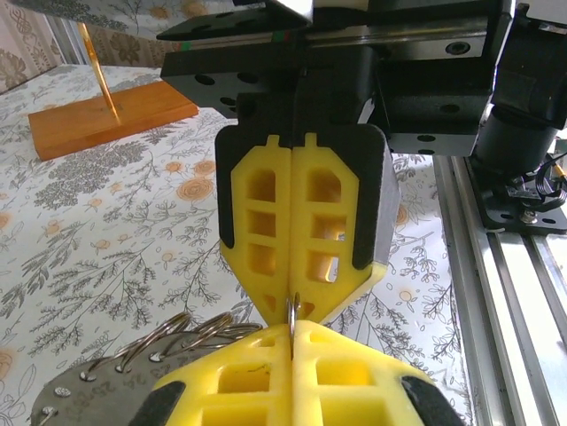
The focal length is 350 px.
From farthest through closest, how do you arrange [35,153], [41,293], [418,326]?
[35,153] > [41,293] > [418,326]

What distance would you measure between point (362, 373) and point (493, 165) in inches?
13.94

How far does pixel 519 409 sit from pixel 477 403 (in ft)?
0.08

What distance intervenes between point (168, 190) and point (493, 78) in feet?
1.09

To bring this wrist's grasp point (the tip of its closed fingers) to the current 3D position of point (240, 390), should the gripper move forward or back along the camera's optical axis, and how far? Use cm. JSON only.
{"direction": "back", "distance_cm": 2.0}

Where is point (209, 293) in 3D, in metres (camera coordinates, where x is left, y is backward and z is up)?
(0.061, -0.274, -0.063)

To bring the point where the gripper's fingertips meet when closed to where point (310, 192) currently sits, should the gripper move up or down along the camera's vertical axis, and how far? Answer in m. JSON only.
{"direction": "up", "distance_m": 0.041}

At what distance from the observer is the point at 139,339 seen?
0.24 metres

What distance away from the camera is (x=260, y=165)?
104 millimetres

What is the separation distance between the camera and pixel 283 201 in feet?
0.34

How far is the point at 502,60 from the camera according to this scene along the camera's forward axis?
0.29 metres

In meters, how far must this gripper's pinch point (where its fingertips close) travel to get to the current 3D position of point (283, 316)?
0.02

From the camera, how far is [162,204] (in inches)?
14.08

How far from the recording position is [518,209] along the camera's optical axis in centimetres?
32.2

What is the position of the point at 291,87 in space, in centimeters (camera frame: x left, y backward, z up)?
(-0.1, -10.9, 4.0)

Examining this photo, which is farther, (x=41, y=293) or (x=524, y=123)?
(x=524, y=123)

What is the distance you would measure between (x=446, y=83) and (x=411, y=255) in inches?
8.41

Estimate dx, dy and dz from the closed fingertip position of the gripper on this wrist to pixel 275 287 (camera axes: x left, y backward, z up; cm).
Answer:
(0.5, -1.5, 1.1)

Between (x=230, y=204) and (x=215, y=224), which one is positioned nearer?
(x=230, y=204)

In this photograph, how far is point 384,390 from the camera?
60 mm

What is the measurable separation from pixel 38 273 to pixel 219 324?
174 mm

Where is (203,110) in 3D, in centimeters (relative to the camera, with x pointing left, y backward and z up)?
(12.5, -51.8, 15.5)

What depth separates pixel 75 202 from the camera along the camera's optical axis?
365 millimetres

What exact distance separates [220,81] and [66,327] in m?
0.24

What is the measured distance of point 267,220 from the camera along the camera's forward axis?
0.11 meters

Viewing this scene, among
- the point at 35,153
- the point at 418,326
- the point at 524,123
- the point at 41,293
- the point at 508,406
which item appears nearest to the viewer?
the point at 508,406

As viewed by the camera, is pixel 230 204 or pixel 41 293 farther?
pixel 41 293
